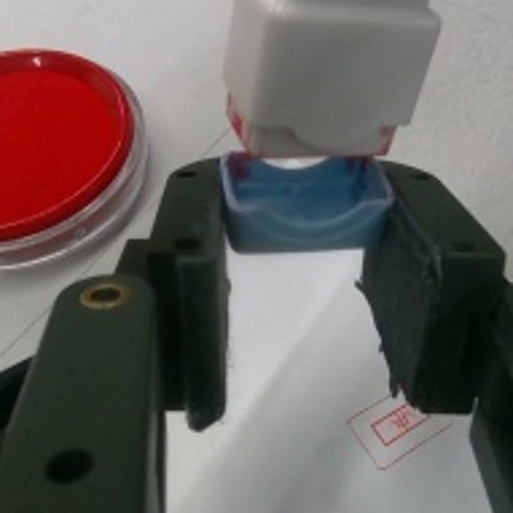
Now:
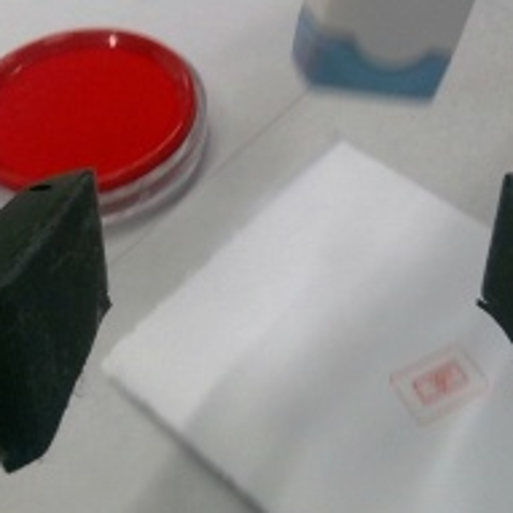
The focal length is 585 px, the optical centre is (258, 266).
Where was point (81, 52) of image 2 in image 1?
[6, 77]
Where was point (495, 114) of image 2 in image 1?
[451, 120]
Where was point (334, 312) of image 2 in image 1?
[288, 350]
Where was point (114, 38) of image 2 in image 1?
[39, 61]
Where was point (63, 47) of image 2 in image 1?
out of view
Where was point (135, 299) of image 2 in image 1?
hidden
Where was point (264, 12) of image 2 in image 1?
[206, 20]
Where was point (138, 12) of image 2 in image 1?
[71, 26]
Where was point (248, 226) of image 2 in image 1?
hidden
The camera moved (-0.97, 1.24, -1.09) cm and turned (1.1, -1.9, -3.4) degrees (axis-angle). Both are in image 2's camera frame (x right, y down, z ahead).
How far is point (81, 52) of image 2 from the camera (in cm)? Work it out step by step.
Match in image 1: (6, 77)
Lens distortion: small
With the camera's turn undone = (6, 77) rotated by (-1.1, 1.9, 3.4) degrees = (41, 78)
Shift in x = 41 - 81 = -40 px
Pixels from centre = 41 - 258 = -217 px
Depth = (focal length · move right - pixels from centre · move ahead) / shift = (585 · (-0.97) - (-217) · (-1.09)) / (-40) = (-567.45 - 236.53) / (-40) = -803.98 / (-40) = 20.1 cm
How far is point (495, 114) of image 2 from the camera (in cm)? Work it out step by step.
Match in image 1: (451, 120)
Lens distortion: small
With the camera's turn undone = (451, 120) rotated by (-1.1, 1.9, 3.4) degrees = (480, 143)
Shift in y = 143 - 114 = 29 px
Pixels from centre = 143 - 266 = -123 px
Depth = (focal length · move down - pixels from centre · move ahead) / shift = (585 · 1.24 - (-123) · (-1.09)) / 29 = (725.4 - 134.07) / 29 = 591.33 / 29 = 20.4 cm
